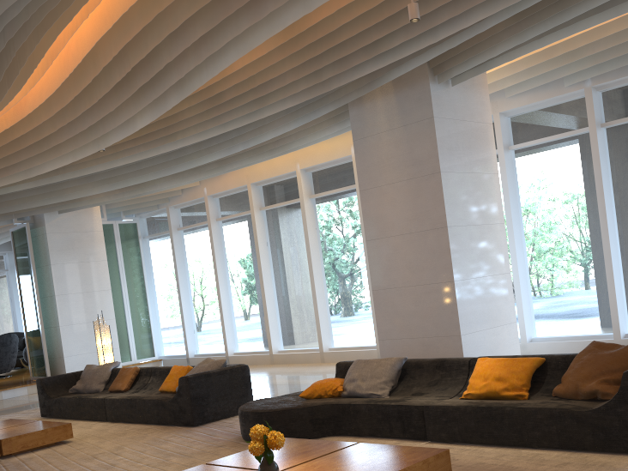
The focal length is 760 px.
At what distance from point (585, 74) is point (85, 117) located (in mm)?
6307

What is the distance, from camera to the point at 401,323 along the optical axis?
916cm

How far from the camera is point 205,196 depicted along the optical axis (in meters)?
15.8

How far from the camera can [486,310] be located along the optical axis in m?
8.99

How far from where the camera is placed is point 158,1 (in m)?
6.61

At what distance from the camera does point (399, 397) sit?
22.0 feet

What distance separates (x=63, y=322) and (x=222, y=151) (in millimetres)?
6032

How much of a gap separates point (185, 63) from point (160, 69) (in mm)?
663

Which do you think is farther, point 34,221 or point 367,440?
point 34,221

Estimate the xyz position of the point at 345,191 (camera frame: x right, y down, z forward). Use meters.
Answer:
(0.55, -0.75, 13.33)

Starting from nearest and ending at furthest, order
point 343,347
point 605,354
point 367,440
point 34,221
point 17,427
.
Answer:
point 605,354
point 367,440
point 17,427
point 343,347
point 34,221

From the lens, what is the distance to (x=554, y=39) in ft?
25.2

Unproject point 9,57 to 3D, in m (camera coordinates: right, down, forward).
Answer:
(-2.75, -1.60, 7.16)

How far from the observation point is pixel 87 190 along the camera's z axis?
1380 cm

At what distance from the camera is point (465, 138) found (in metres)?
9.13

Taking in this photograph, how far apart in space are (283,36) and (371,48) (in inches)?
37.3

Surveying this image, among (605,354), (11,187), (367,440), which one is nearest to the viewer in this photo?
(605,354)

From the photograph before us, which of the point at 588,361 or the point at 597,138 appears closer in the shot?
the point at 588,361

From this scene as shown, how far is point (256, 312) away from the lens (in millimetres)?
15152

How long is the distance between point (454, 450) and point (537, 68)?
6.10m

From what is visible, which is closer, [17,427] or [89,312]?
[17,427]

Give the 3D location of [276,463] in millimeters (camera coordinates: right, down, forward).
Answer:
(-236, 1430, 4683)

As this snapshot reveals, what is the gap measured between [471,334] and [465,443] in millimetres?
2990
